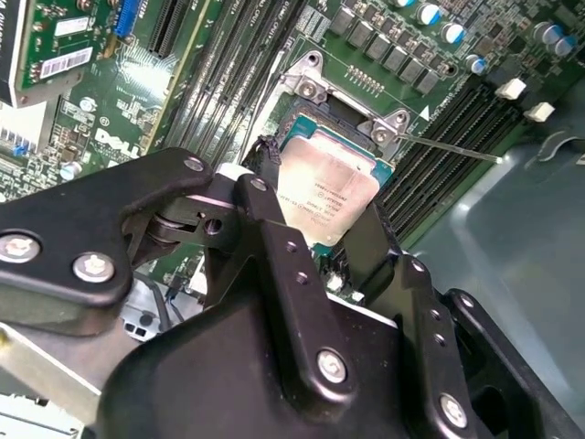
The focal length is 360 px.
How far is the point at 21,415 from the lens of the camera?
0.228 meters

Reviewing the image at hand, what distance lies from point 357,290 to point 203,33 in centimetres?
12.9

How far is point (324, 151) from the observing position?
0.465ft

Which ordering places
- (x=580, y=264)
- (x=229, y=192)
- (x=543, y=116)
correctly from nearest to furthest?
(x=229, y=192), (x=580, y=264), (x=543, y=116)

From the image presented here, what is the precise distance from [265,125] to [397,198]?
89 millimetres

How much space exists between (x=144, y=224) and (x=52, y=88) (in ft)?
0.322

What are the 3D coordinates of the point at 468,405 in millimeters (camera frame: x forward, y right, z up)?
(72, 36, -38)

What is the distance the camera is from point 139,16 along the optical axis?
0.566 ft

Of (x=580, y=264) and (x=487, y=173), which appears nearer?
(x=580, y=264)

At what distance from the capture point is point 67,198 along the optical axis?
7.3 cm

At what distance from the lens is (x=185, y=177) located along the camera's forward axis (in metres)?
0.100

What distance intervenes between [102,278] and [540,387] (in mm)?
107

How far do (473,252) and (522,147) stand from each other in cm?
6.5

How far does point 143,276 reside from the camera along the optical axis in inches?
9.95

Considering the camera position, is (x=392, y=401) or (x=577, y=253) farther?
(x=577, y=253)

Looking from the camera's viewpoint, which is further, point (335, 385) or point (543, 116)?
point (543, 116)

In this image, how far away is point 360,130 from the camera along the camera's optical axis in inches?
7.76

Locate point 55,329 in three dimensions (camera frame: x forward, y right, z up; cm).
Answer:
(6.0, -4.0, -1.9)

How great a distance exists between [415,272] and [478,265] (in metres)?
0.089

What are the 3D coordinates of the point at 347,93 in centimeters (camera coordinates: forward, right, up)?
(18.9, 2.9, 6.4)

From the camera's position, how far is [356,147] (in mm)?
150

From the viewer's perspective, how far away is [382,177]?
153 millimetres

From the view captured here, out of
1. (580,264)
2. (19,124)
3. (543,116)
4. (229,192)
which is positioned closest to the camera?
(229,192)
